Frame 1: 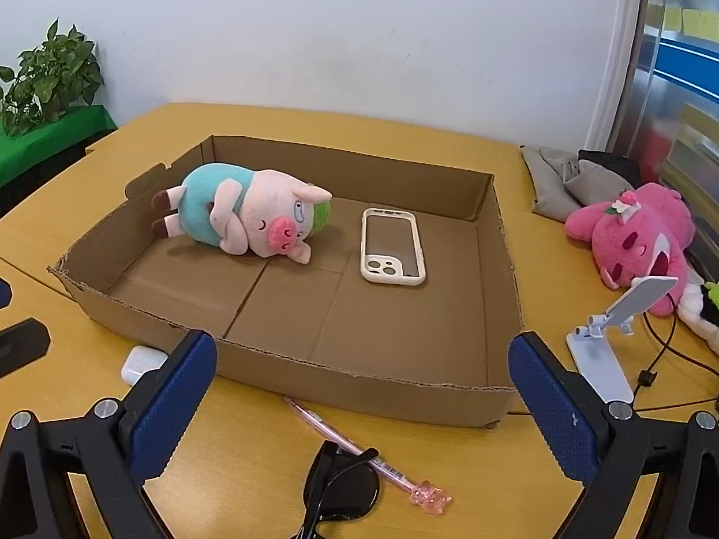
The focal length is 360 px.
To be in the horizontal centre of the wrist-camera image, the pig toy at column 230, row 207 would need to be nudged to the right.
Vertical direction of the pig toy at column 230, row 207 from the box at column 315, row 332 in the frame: up
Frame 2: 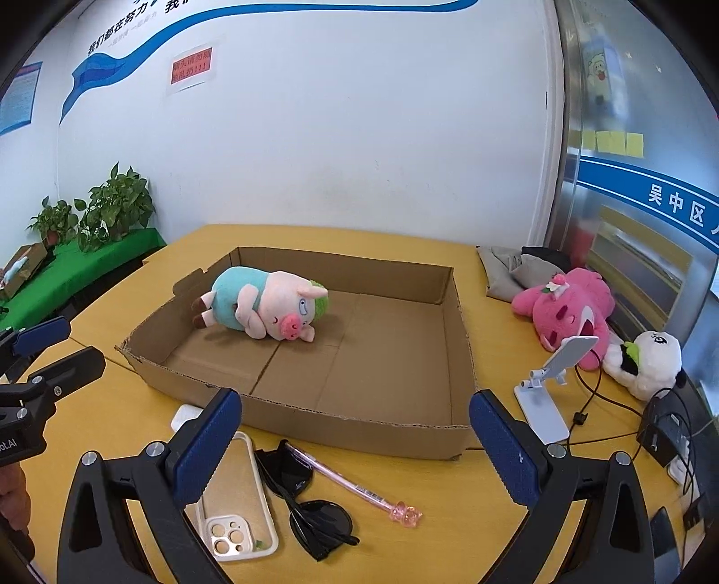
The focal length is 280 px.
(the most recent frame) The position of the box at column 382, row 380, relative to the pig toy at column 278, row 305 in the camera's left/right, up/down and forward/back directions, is 5.9 in right, 4.1 in down and 1.0 in back.
